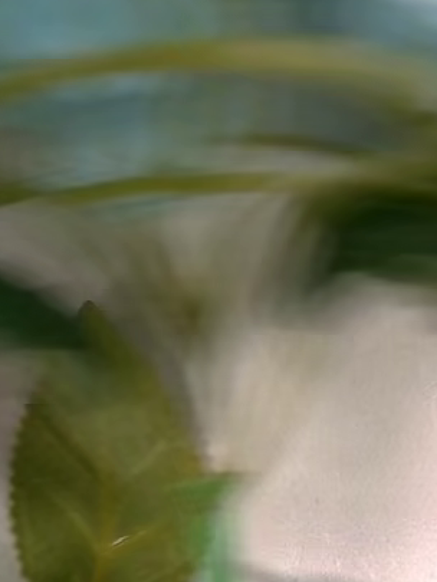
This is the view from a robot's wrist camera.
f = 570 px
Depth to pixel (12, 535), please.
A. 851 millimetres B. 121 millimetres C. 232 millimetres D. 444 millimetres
B

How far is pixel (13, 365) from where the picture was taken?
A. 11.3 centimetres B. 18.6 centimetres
A

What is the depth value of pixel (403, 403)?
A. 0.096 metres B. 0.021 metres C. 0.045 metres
A

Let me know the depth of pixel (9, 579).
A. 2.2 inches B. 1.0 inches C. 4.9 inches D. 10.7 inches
C

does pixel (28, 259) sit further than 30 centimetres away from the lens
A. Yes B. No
B

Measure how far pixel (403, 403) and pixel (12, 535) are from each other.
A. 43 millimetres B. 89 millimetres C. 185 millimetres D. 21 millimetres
B

